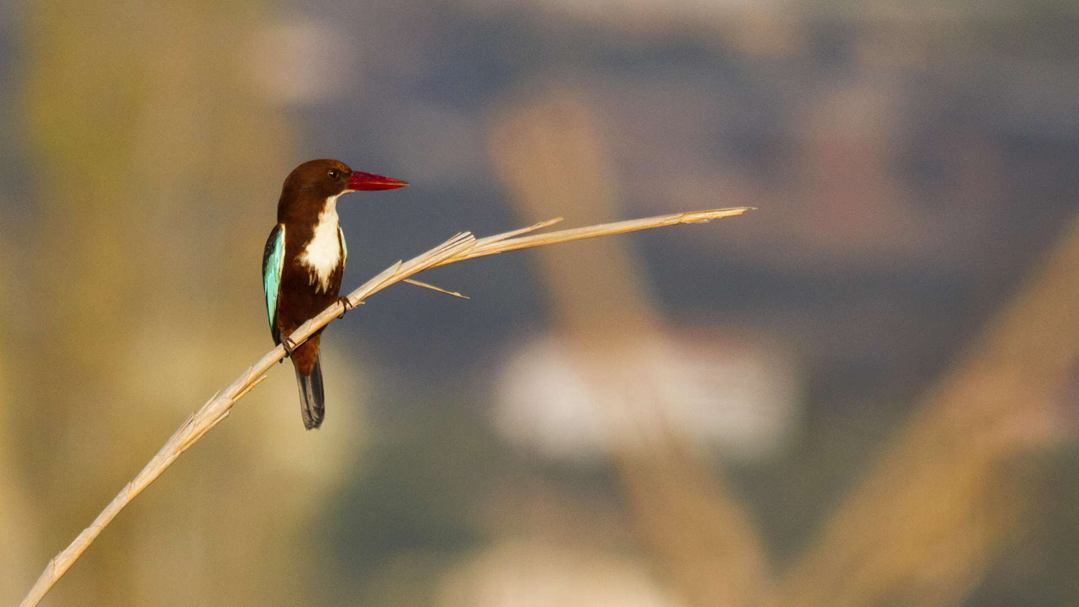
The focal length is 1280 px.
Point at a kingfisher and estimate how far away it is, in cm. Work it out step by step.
Position in the image: (310, 265)
Edge pixels: (303, 425), (323, 159)
Span in the image = sqrt((323 - 303)^2 + (425 - 159)^2) = 267 px
True span ≈ 22.0 cm
Depth = focal length * true span / span in the image = 1280 * 22.0 / 267 = 105.5 cm
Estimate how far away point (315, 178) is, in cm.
98.7
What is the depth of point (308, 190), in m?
0.998
